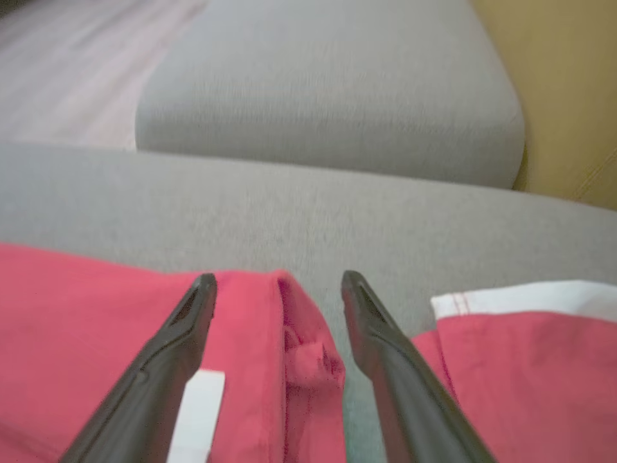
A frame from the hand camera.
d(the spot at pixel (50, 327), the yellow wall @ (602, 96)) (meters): 0.529
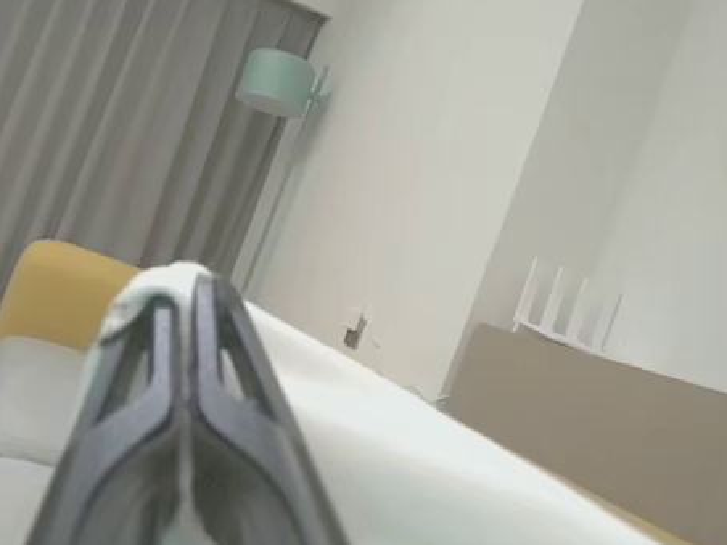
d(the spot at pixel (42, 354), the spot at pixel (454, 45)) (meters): 1.538
